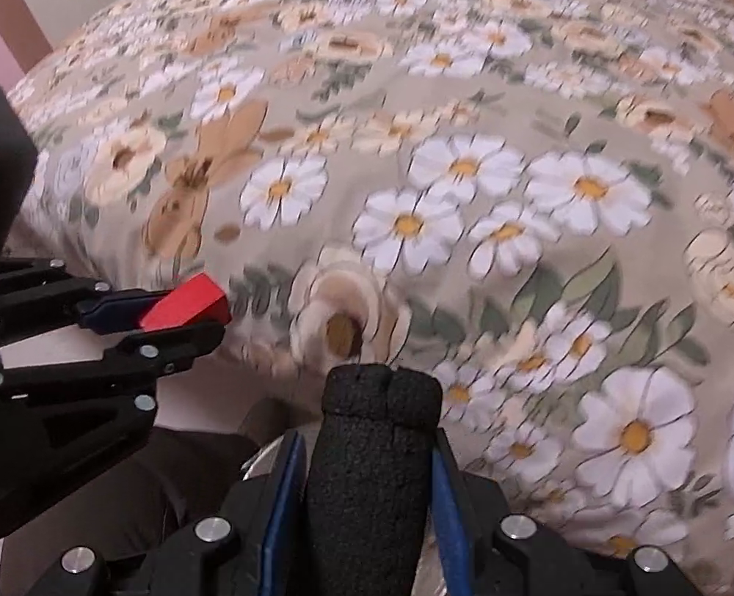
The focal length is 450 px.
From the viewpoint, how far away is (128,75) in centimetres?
49.0

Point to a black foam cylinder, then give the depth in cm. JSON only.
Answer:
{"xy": [363, 529], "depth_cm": 9.4}

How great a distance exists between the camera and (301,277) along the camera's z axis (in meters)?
0.28

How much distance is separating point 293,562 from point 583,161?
0.29 metres

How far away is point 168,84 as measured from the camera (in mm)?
440

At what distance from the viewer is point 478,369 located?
0.24 metres

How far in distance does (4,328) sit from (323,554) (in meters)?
0.15

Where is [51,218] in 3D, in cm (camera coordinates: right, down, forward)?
(-33.2, -9.2, 38.8)

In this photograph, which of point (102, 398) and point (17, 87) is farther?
point (17, 87)

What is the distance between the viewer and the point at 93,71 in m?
0.55

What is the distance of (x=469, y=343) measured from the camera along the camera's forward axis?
0.24 meters

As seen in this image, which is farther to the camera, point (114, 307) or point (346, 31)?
point (346, 31)

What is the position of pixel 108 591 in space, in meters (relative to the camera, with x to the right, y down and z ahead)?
(-0.048, 0.052, 0.059)

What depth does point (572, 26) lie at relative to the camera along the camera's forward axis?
16.34 inches

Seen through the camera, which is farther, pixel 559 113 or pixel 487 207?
pixel 559 113

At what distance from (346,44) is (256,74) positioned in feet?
0.32

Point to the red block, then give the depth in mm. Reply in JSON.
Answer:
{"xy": [184, 307], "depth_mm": 189}

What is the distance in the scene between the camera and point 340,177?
29.1cm

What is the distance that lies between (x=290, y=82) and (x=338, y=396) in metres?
0.36
